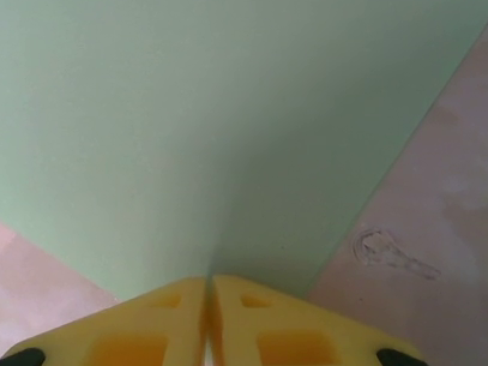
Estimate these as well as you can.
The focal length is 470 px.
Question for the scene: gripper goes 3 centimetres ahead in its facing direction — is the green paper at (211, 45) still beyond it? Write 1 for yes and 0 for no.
0
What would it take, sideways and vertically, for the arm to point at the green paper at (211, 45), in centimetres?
0.1 left / 4.7 up
